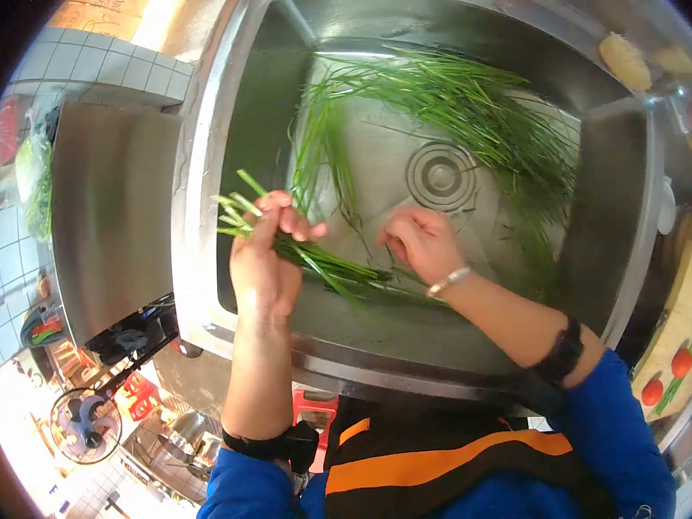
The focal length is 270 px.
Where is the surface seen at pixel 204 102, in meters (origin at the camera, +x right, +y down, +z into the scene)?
(-0.168, -0.184, 0.238)

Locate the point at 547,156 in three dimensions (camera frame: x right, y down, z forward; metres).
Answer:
(0.307, -0.167, 0.299)

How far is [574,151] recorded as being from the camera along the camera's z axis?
0.935 feet

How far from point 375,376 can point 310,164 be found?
12.11 inches

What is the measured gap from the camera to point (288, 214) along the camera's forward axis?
0.235 m

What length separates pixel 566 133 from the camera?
0.281 m

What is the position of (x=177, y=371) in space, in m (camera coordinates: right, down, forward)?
(-1.243, 0.778, 1.510)

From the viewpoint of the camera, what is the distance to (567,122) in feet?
0.910

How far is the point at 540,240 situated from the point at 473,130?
199mm

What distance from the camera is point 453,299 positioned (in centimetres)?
24.0

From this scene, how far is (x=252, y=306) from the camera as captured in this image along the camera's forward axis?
20.9 centimetres

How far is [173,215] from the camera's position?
27.9 cm

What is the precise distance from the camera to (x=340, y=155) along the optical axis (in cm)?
37.4

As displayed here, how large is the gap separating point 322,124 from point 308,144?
3.7 centimetres

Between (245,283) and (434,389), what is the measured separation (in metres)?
0.240

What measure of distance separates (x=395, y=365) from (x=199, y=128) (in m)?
0.356

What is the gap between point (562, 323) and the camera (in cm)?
19.3
